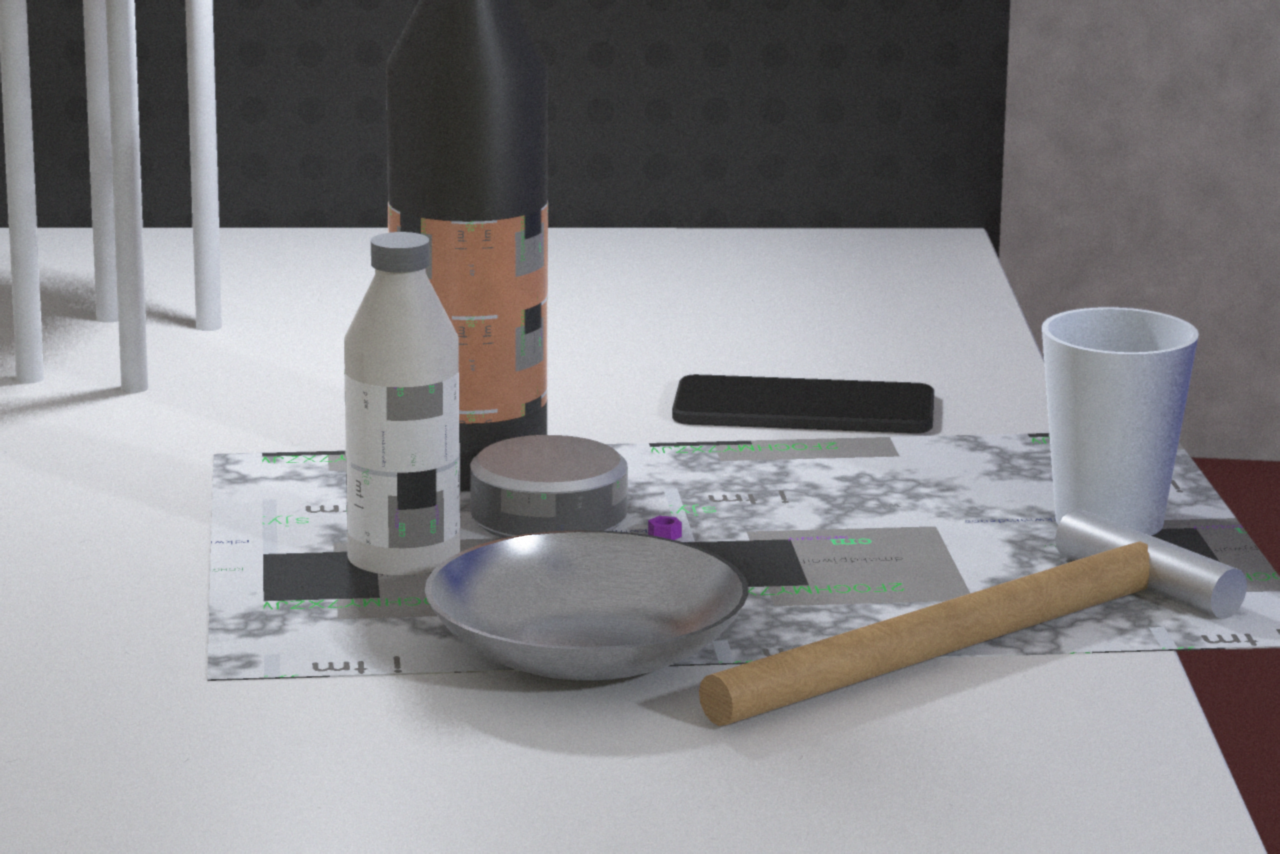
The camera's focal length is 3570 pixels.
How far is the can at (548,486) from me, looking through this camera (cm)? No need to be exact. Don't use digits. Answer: One hundred eighty-nine centimetres.
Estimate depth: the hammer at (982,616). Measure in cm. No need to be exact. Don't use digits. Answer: One hundred seventy-six centimetres.
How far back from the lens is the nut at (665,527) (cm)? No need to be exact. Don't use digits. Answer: One hundred ninety centimetres.
